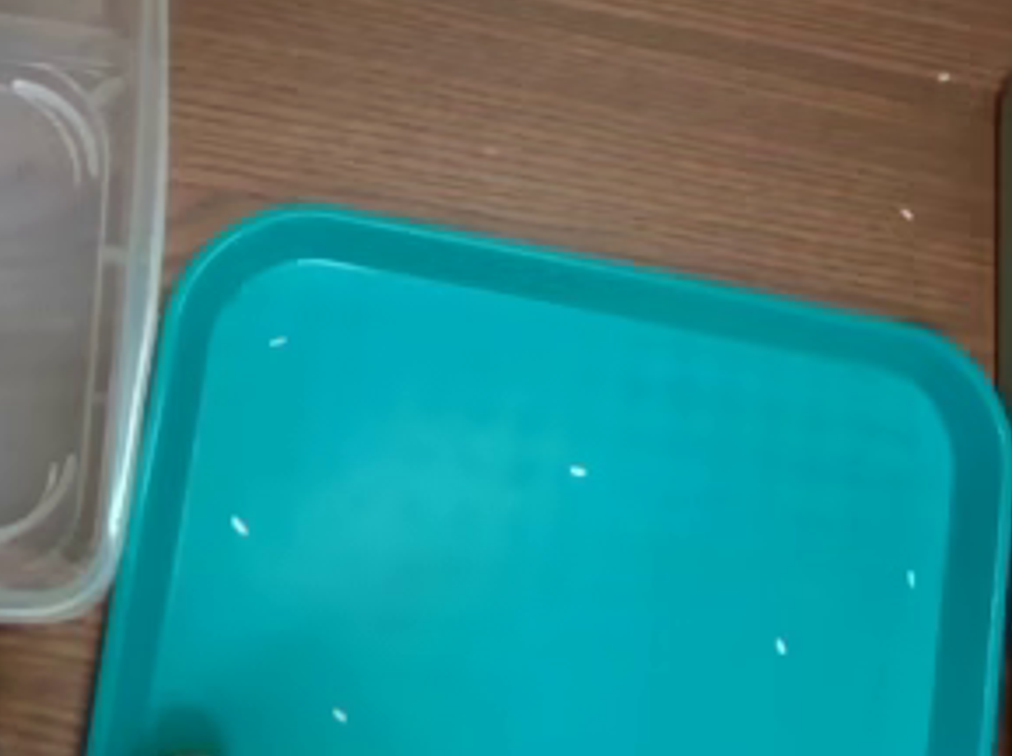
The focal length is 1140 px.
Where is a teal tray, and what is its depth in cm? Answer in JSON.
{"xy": [562, 593], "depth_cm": 38.5}
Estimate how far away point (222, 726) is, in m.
0.359
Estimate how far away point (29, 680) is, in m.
0.352
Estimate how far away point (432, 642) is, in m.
0.375
